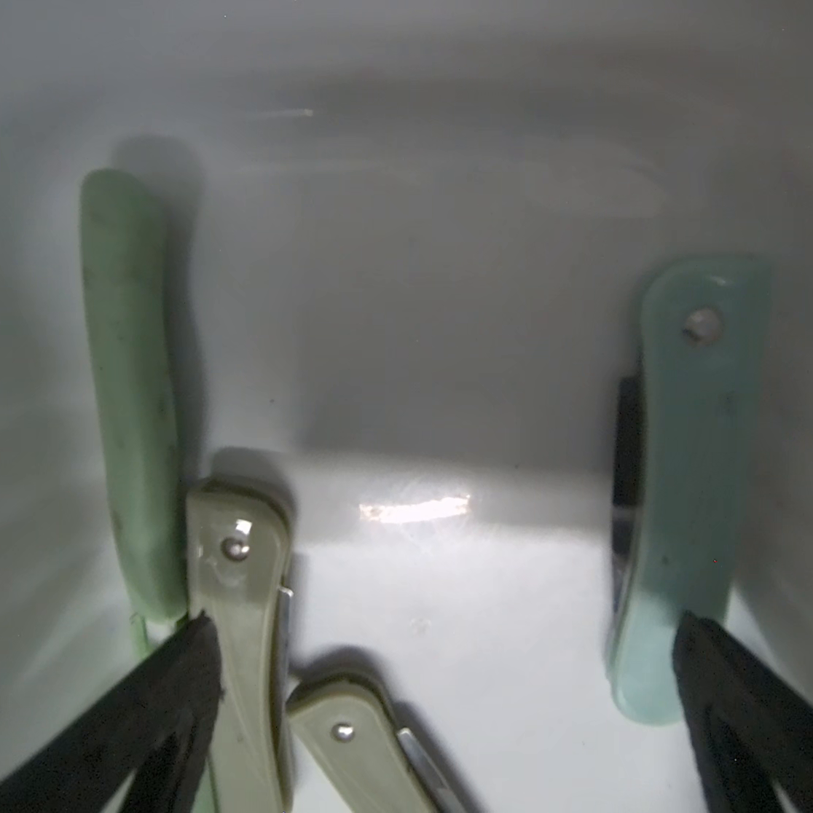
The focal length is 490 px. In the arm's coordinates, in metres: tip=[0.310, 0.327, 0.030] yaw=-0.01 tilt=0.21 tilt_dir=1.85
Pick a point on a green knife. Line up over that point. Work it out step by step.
Green knife: at (127, 393)
Where the gripper would land: (465, 576)
Error right in the image ~ -0.066 m
Error up in the image ~ 0.043 m
Image right, in the arm's axes = (cos(yaw), sin(yaw)) = (cos(-0.01), sin(-0.01)) = (1.000, -0.010)
Image up, in the arm's axes = (-sin(yaw), cos(yaw)) = (0.010, 1.000)
Move = error right * image right + error up * image up = -0.066 * (1.000, -0.010) + 0.043 * (0.010, 1.000) = (-0.066, 0.044) m
New position = tip + move = (0.310, 0.327) + (-0.066, 0.044) = (0.244, 0.371) m
Distance to move = sqrt((-0.066)**2 + 0.044**2) = 0.079 m
Lined up before the move (within 0.02 m)? 0.079 >= 0.02, so no
